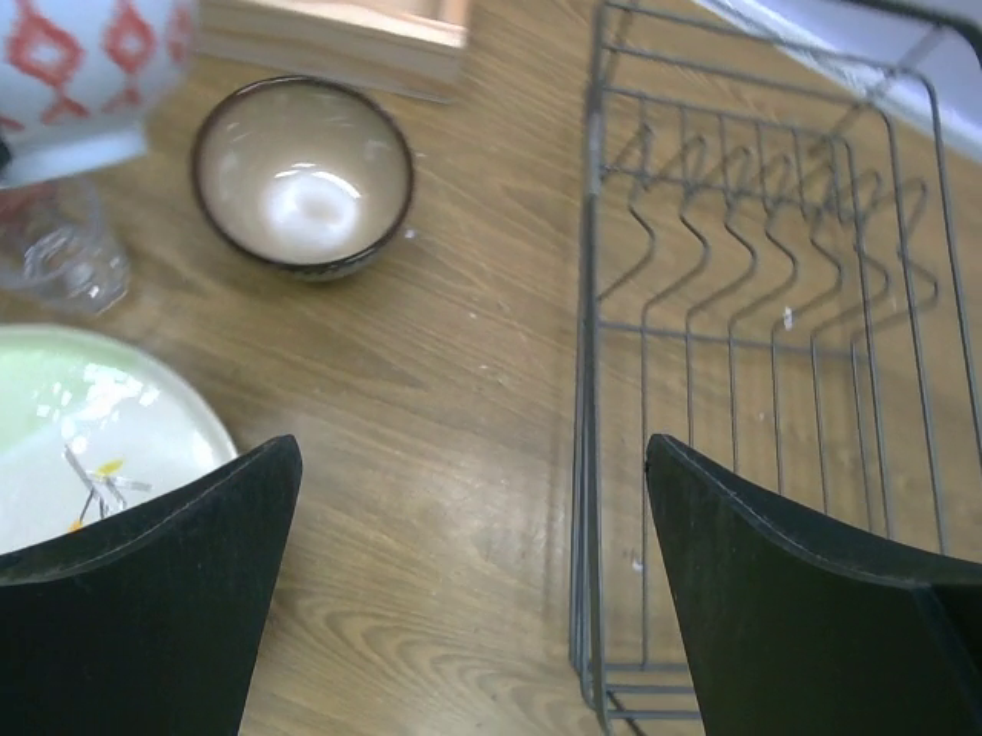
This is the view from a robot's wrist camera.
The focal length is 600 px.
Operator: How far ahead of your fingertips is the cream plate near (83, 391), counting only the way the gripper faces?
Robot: Roughly 9.0 cm.
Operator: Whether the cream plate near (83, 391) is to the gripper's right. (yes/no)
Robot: No.
